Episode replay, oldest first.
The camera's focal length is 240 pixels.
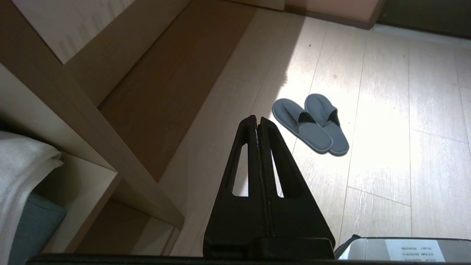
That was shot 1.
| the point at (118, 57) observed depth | 98 cm |
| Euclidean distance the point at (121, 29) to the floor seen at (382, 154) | 110 cm |
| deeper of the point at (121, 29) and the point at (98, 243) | The point at (121, 29) |
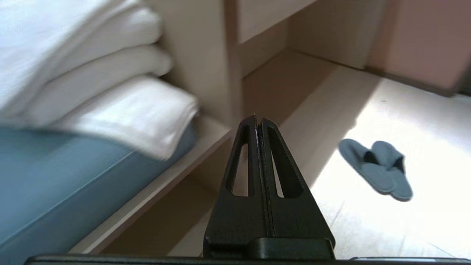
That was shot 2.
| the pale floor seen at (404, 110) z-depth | 118 cm |
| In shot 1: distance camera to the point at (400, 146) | 86 cm |
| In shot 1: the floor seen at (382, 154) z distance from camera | 84 cm |
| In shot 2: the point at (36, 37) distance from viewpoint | 31 cm |
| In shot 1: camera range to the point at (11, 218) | 24 cm |
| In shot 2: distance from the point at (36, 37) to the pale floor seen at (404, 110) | 140 cm |
